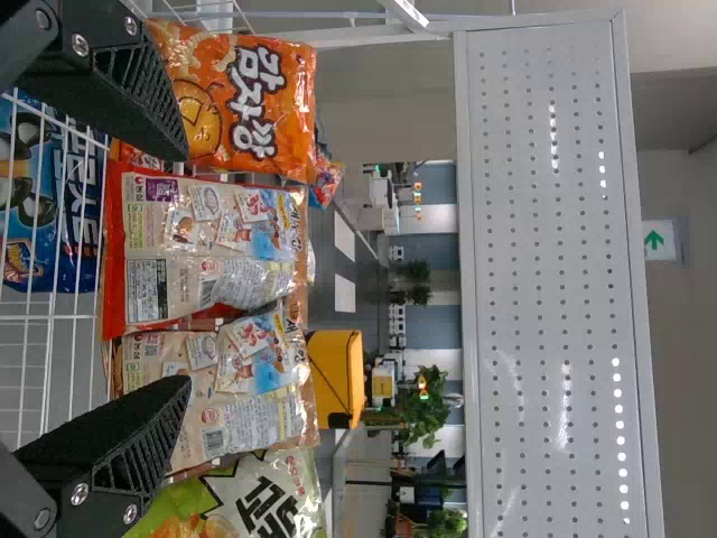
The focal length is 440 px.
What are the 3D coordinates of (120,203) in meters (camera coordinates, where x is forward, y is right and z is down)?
(0.412, -0.228, -0.059)

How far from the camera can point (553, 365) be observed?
0.46 metres

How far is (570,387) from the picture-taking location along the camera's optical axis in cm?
45.5

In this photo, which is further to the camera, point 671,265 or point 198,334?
point 671,265

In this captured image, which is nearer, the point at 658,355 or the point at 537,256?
the point at 537,256

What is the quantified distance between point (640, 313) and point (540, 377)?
0.404 ft

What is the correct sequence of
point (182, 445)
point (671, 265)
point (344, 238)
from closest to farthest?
point (182, 445) < point (671, 265) < point (344, 238)

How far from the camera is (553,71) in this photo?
0.49 m

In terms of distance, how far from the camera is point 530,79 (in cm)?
49.7

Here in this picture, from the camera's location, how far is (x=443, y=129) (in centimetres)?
207.9

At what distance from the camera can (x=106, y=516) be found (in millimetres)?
103

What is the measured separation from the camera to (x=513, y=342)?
46.9 centimetres

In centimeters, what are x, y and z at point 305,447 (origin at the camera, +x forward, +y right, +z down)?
(50.8, -6.7, 21.0)

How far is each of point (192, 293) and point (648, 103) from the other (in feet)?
6.93

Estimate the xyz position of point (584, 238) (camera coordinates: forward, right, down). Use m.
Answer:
(0.470, 0.236, -0.030)

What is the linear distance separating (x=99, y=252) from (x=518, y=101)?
482 mm

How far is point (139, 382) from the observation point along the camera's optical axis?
41.1 cm

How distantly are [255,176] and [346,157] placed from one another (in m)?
1.93

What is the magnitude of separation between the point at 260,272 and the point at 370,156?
1997mm

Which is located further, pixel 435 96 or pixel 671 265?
pixel 671 265

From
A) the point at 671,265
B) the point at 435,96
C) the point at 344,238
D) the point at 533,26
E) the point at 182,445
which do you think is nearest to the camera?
the point at 182,445

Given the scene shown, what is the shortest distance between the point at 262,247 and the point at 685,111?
2203mm

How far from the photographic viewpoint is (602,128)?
0.48m
